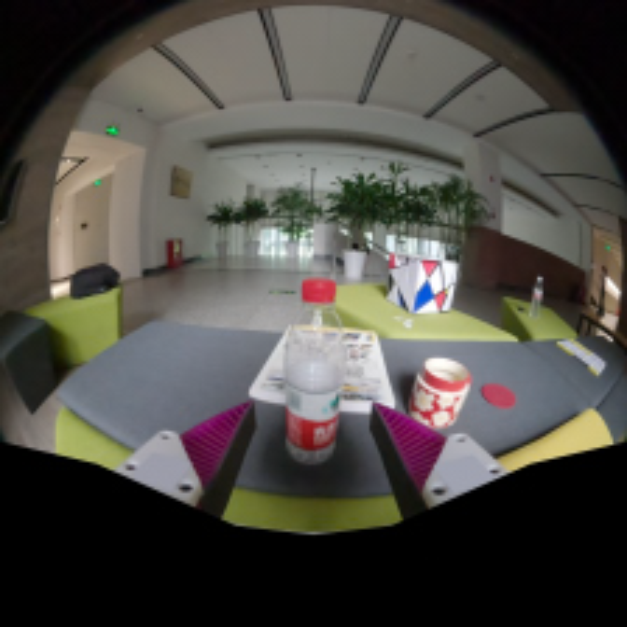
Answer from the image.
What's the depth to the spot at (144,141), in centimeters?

The camera is 257.7 cm from the spot at (144,141).

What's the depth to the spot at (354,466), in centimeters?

Around 26.7 cm.

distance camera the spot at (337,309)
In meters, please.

Close to 0.985 m.

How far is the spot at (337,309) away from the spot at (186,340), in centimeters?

I'd say 59.4 cm.

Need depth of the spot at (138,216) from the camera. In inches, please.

The spot at (138,216) sits about 123.9 in away.

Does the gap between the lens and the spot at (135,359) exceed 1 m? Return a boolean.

False

